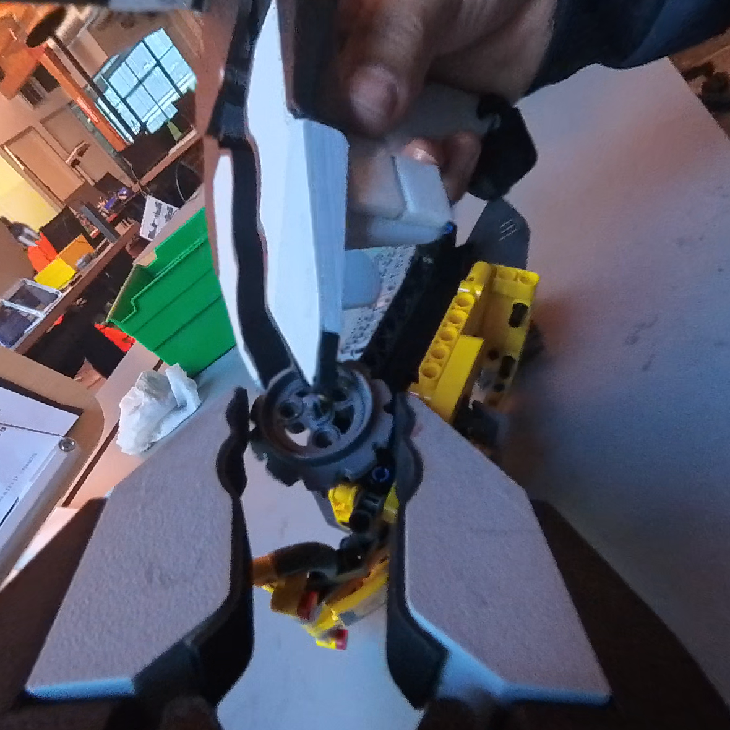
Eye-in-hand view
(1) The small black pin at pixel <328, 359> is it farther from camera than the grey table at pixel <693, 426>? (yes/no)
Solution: no
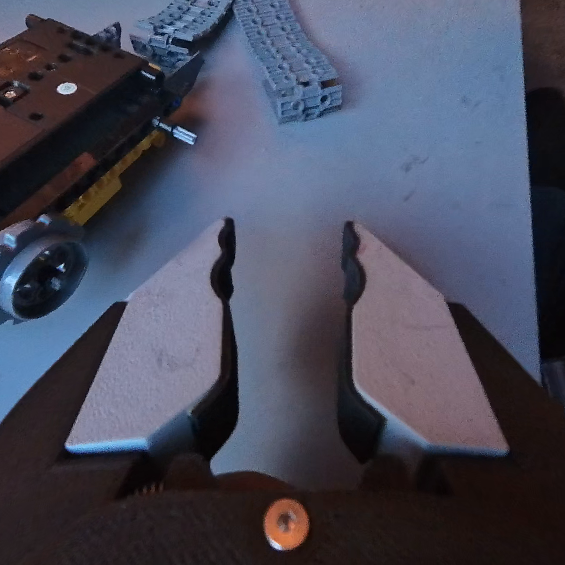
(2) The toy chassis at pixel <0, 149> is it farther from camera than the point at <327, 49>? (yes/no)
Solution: no
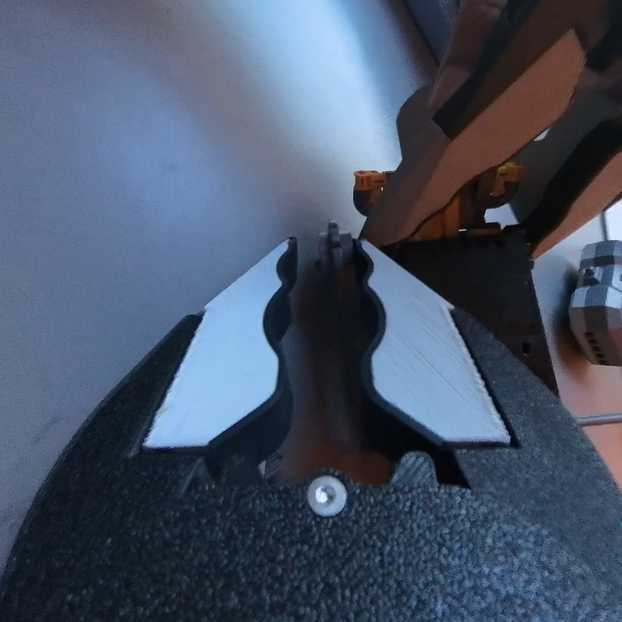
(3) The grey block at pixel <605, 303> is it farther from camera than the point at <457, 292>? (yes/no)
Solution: yes
